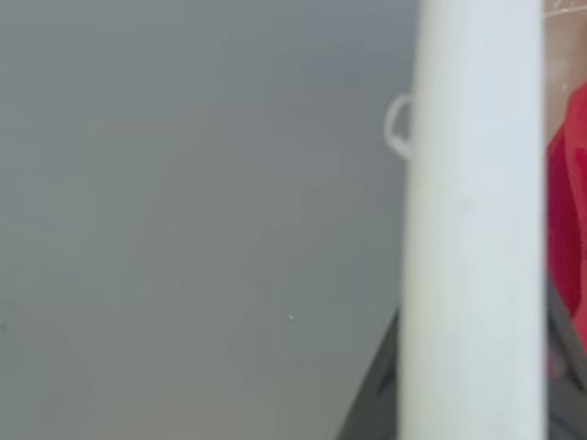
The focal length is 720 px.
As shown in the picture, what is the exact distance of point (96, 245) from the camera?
323mm

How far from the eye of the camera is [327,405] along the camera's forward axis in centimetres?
31.5

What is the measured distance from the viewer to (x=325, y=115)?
0.330m

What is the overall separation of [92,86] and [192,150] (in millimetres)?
49

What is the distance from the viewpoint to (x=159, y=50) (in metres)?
0.334

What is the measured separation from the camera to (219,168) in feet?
1.076

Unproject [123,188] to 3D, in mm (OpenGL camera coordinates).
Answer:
(-70, 13, -326)

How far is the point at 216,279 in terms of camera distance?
32.2cm

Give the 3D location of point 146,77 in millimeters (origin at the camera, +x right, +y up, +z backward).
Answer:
(-61, 61, -333)

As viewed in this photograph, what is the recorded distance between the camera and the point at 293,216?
325 millimetres

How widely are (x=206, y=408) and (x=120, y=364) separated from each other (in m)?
0.040

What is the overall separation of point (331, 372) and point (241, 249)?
66 mm

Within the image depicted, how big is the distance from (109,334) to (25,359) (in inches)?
1.31

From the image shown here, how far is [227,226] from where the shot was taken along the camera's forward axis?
1.066 ft

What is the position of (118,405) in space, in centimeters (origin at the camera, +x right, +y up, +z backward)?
(-7.1, -7.7, -31.5)

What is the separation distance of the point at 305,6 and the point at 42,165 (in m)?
0.132

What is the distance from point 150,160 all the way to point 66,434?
0.388ft

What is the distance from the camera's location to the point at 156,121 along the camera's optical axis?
330mm
